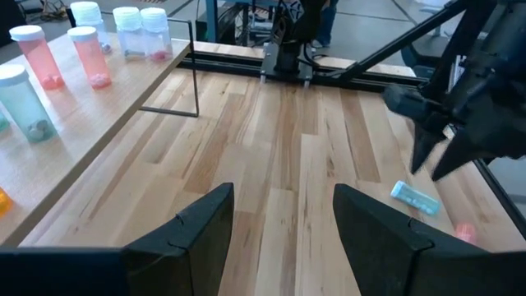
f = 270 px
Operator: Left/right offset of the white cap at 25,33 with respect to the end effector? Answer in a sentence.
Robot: The lateral offset of the white cap at 25,33 from the gripper fingertips is 25.5 cm left.
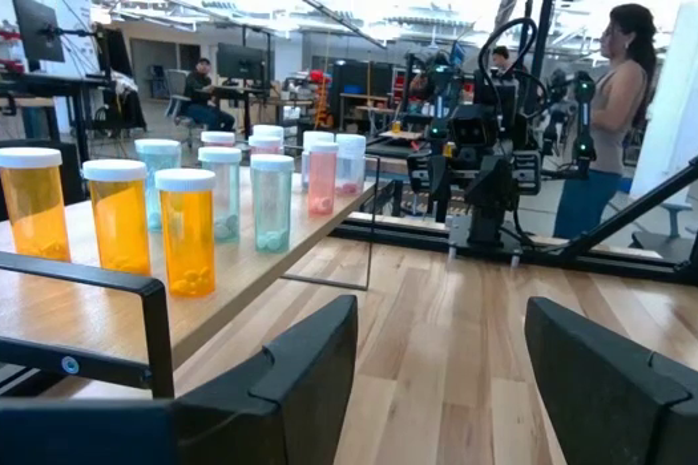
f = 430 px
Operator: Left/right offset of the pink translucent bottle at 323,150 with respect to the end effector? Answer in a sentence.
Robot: The lateral offset of the pink translucent bottle at 323,150 from the gripper fingertips is 8.8 cm left.
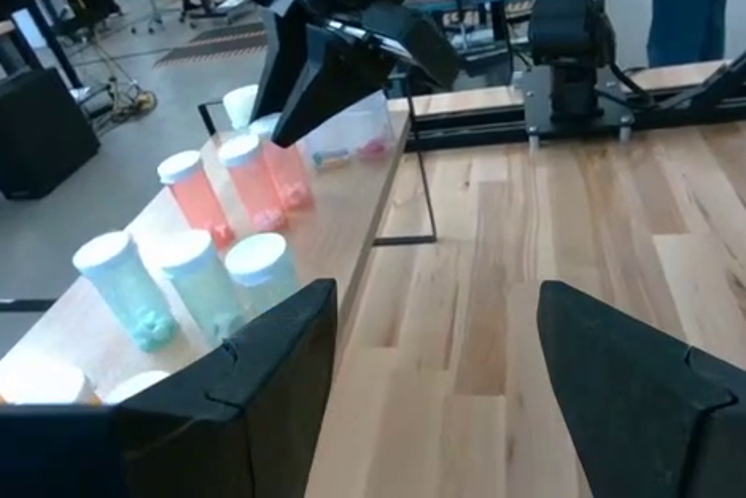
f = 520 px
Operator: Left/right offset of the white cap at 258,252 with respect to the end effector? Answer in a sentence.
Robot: The lateral offset of the white cap at 258,252 from the gripper fingertips is 7.1 cm left.
